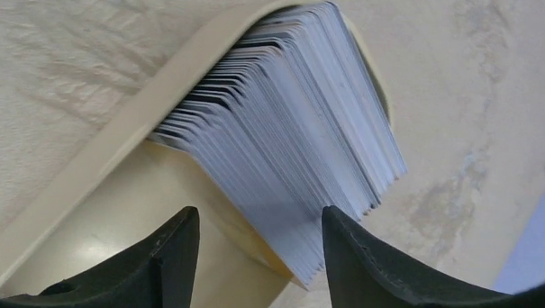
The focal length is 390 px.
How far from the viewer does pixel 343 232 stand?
0.11 meters

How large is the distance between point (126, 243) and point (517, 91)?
31.4 cm

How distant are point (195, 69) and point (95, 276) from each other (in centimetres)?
8.0

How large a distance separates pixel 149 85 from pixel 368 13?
0.412 feet

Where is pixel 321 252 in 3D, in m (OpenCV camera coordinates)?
(0.020, 0.041, 0.161)

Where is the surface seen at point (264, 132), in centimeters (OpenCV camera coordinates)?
(-0.3, -0.7, 13.4)

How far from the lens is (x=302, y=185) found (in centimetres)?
14.7

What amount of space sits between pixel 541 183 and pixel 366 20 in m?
0.30

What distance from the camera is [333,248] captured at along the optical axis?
12.1 cm

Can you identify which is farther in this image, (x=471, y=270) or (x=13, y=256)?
(x=471, y=270)

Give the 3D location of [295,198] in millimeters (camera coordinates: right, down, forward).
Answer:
(8, 17, 147)

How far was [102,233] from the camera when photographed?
169 mm

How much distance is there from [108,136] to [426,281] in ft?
0.41

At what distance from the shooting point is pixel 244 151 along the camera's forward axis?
132mm

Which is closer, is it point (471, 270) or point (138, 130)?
point (138, 130)

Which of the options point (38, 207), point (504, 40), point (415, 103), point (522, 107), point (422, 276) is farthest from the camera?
point (522, 107)

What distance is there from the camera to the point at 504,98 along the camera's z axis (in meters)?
0.31

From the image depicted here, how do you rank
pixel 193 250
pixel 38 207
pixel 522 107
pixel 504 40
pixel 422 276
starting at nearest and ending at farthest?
pixel 422 276 < pixel 193 250 < pixel 38 207 < pixel 504 40 < pixel 522 107

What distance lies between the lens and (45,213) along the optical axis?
15.0 cm

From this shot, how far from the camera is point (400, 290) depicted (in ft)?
0.23

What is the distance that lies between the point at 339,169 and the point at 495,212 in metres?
0.27

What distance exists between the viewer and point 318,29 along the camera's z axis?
13.4 cm
